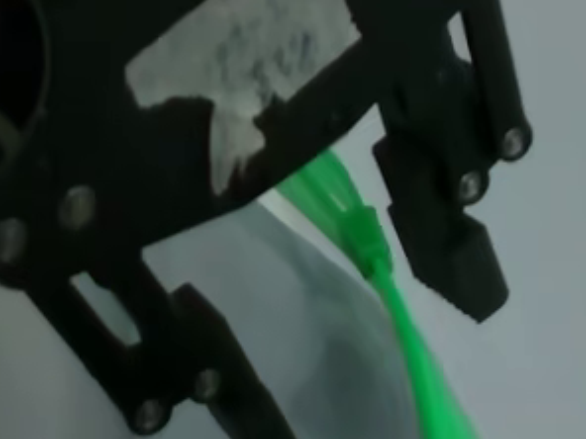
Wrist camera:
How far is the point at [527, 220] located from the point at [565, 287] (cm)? Roughly 2.8 centimetres
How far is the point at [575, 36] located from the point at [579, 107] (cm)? Roughly 2.7 centimetres
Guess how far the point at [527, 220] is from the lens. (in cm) Roughly 45.4 centimetres
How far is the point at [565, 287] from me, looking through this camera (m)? Roughly 0.444 metres
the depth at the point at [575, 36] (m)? Roughly 0.452 metres
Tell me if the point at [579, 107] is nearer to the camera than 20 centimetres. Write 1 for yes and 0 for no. 0
